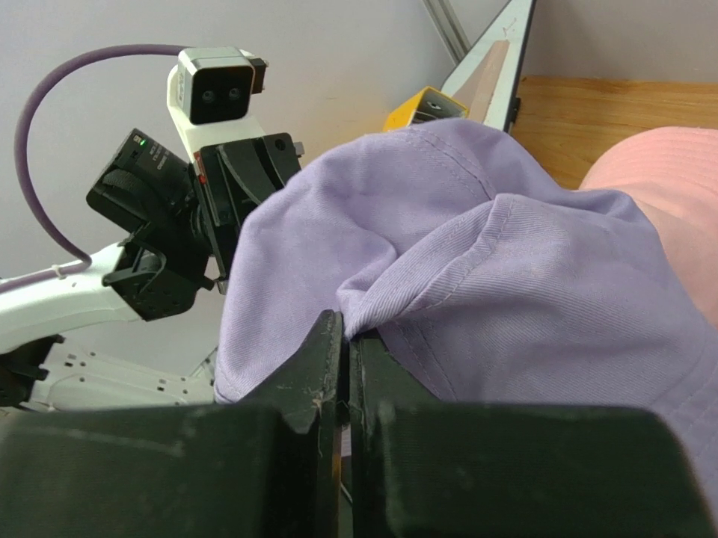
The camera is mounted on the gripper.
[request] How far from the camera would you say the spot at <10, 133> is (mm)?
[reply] roughly 659 mm
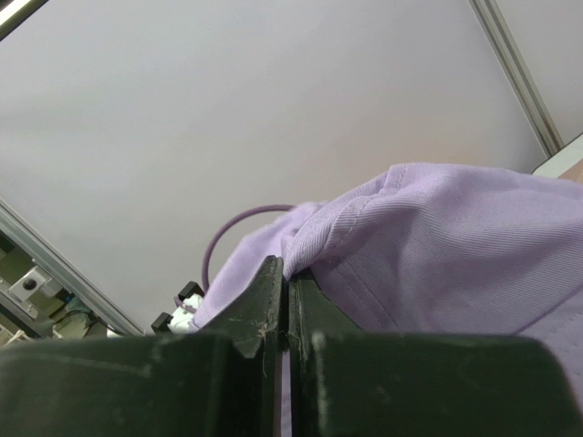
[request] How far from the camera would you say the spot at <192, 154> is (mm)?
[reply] roughly 809 mm
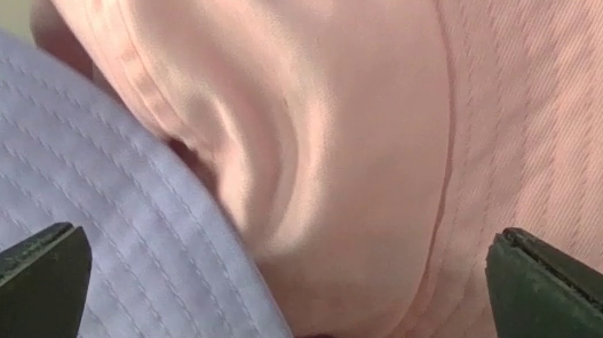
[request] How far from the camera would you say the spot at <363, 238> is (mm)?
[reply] roughly 198 mm
